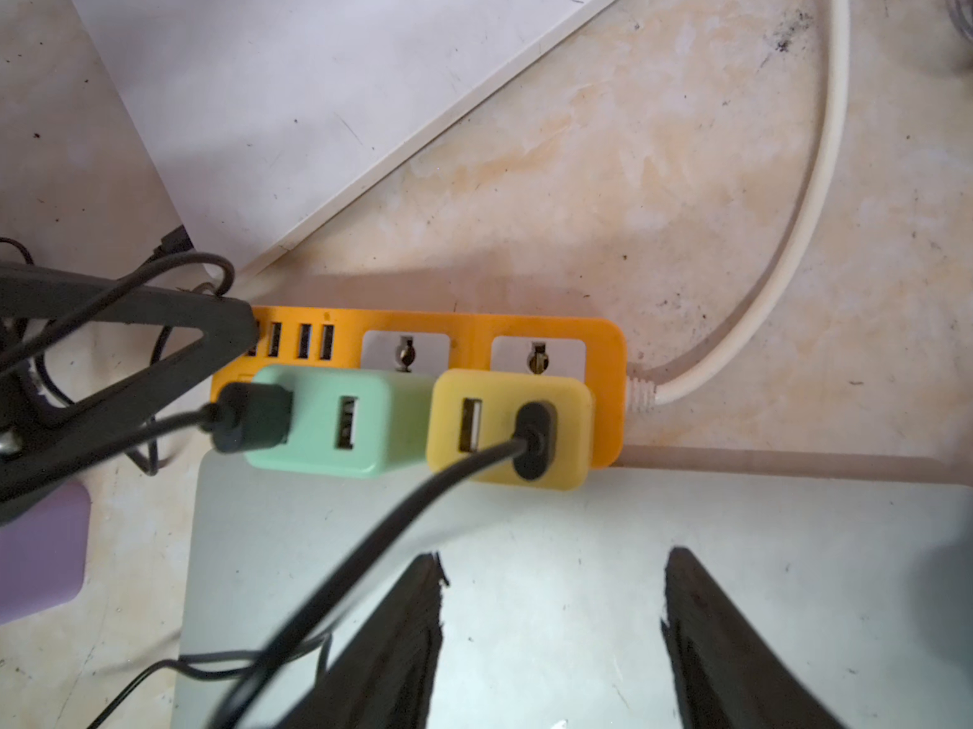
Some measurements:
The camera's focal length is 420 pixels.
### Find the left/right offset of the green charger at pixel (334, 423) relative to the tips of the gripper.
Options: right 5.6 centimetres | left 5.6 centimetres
left 5.6 centimetres

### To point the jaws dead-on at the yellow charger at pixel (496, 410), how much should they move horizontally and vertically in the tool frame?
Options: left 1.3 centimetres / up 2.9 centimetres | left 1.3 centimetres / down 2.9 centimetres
left 1.3 centimetres / up 2.9 centimetres

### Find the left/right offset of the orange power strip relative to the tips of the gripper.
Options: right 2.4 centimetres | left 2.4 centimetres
left 2.4 centimetres

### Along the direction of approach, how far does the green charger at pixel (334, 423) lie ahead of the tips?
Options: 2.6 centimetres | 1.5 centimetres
2.6 centimetres

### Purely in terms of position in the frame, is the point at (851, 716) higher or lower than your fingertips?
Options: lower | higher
lower

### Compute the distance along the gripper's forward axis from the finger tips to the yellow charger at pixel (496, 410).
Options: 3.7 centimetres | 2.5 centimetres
2.5 centimetres

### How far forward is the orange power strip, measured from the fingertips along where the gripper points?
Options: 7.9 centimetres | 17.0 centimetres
7.9 centimetres

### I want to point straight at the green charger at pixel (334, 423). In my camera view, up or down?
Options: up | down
up

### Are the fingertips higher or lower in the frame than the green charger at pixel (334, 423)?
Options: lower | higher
lower

